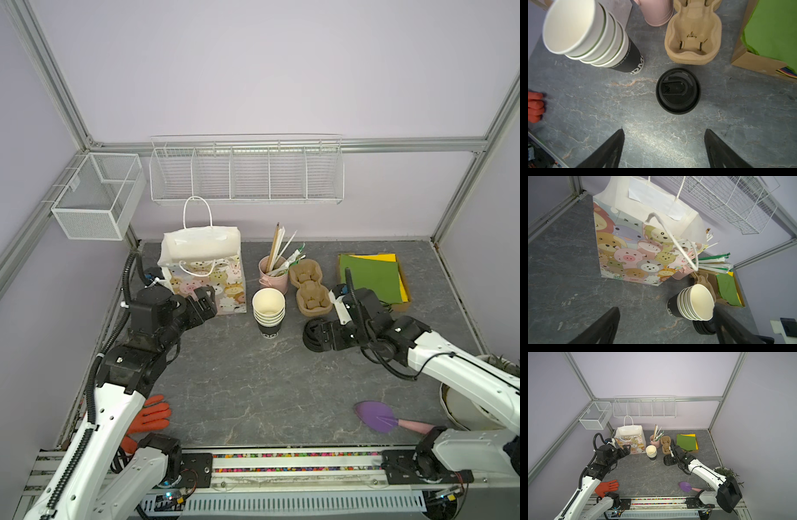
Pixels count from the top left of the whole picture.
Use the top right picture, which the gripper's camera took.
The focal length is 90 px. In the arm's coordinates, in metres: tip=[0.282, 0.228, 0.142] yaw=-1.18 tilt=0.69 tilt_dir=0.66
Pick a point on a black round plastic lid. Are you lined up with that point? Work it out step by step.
Black round plastic lid: at (677, 90)
Where the gripper would land if lowered vertically: (675, 114)
Offset right in the image ≈ 0.011 m
Offset up in the image ≈ 0.048 m
Image right, in the arm's axes = (cos(yaw), sin(yaw)) = (cos(-1.18), sin(-1.18)) = (0.381, -0.925)
Image up, in the arm's axes = (-sin(yaw), cos(yaw)) = (0.925, 0.381)
Move = offset right × image right + offset up × image up = 0.011 × (0.381, -0.925) + 0.048 × (0.925, 0.381) = (0.049, 0.008) m
Target = tip + move = (0.282, 0.228) + (0.049, 0.008) = (0.331, 0.236) m
Length of the move = √(0.049² + 0.008²) = 0.050 m
Lined up (within 0.02 m)? 0.050 ≥ 0.02, so no
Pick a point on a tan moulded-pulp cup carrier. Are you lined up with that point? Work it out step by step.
Tan moulded-pulp cup carrier: at (692, 36)
Where the gripper would land if lowered vertically: (675, 114)
Offset right in the image ≈ 0.049 m
Offset up in the image ≈ 0.176 m
Image right, in the arm's axes = (cos(yaw), sin(yaw)) = (cos(-1.18), sin(-1.18)) = (0.381, -0.925)
Image up, in the arm's axes = (-sin(yaw), cos(yaw)) = (0.925, 0.381)
Move = offset right × image right + offset up × image up = 0.049 × (0.381, -0.925) + 0.176 × (0.925, 0.381) = (0.181, 0.022) m
Target = tip + move = (0.282, 0.228) + (0.181, 0.022) = (0.463, 0.250) m
Length of the move = √(0.181² + 0.022²) = 0.182 m
Lined up (within 0.02 m)? 0.182 ≥ 0.02, so no
